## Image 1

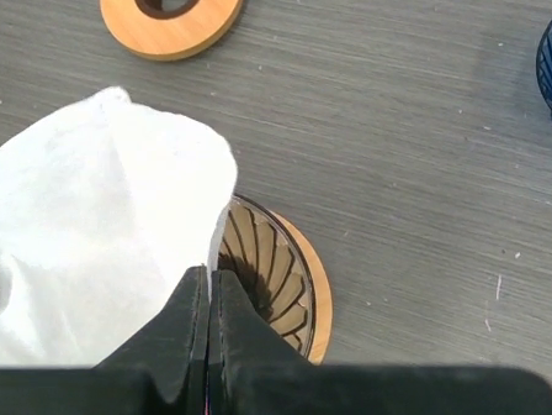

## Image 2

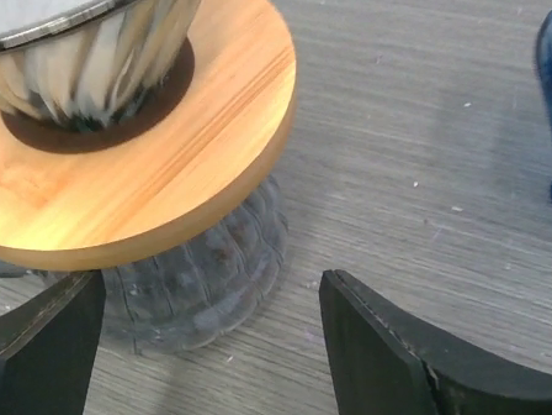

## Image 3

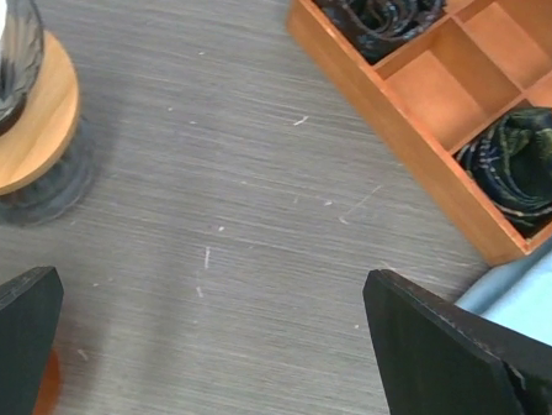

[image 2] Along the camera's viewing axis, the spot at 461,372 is 7.9 centimeters out.
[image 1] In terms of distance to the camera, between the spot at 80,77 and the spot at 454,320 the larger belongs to the spot at 80,77.
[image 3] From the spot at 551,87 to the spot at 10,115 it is 43.2 centimeters.
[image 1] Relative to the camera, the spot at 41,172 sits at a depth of 14.5 centimeters.
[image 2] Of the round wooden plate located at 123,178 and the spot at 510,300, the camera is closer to the round wooden plate located at 123,178.
